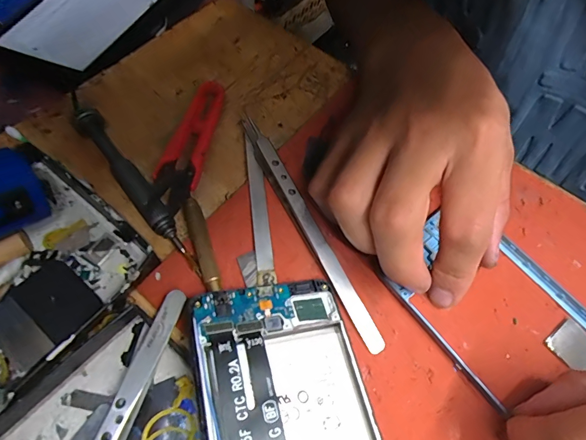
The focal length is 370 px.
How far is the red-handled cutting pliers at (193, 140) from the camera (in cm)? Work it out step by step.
Edge pixels: (223, 87), (167, 204)
True span across the line of sight ≈ 7.7 cm
Apparent span = √((223 − 167)² + (204 − 87)²) = 130 px
Distance from the camera = focal length × true span / apparent span = 370 × 7.7 / 130 = 21.9 cm
